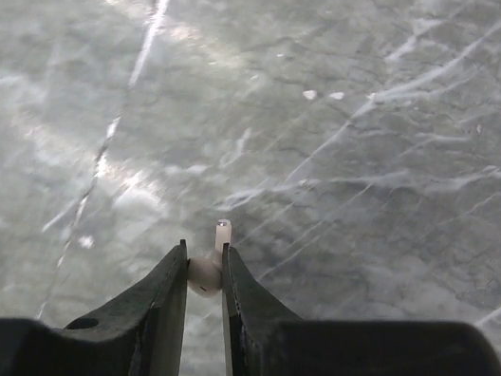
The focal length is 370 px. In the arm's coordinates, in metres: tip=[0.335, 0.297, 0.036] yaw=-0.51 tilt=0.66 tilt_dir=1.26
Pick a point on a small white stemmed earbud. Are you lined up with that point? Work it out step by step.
Small white stemmed earbud: at (203, 270)
Where the gripper would land if lowered vertically: (213, 238)
Error right in the picture ≈ -0.003 m
Error up in the picture ≈ -0.011 m
Picture right, in the arm's axes = (cos(yaw), sin(yaw)) = (cos(-0.51), sin(-0.51)) = (0.873, -0.488)
Picture up, in the arm's axes = (-sin(yaw), cos(yaw)) = (0.488, 0.873)
Move = error right * picture right + error up * picture up = -0.003 * (0.873, -0.488) + (-0.011) * (0.488, 0.873) = (-0.008, -0.008) m
New position = tip + move = (0.335, 0.297) + (-0.008, -0.008) = (0.327, 0.289) m
Distance to move = sqrt((-0.008)^2 + (-0.008)^2) = 0.011 m
Lined up (within 0.02 m)? 0.011 < 0.02, so yes
